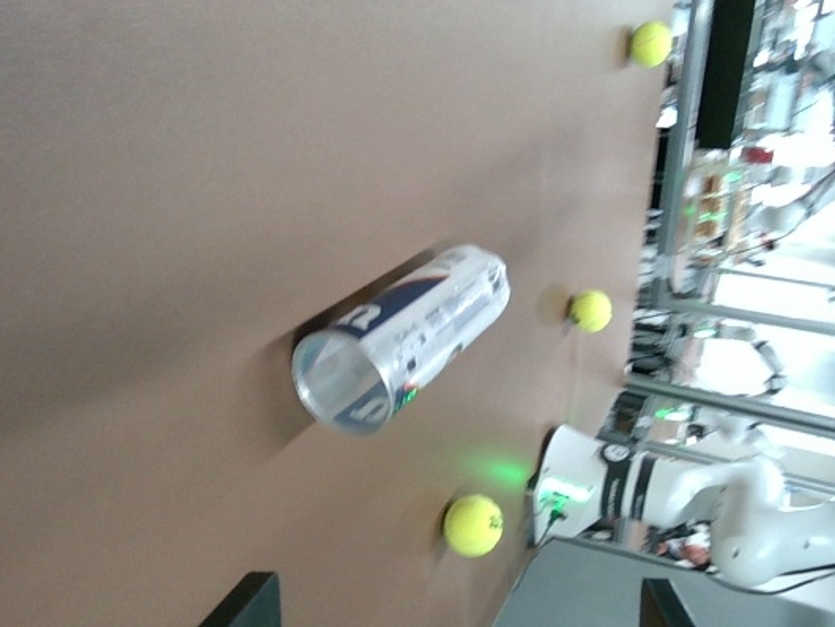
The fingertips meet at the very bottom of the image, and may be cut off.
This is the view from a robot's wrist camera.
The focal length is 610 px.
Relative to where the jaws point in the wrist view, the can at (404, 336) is 0.071 m up.
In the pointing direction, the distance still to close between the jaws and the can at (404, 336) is 0.234 m.
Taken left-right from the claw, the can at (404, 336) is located 0.051 m left.
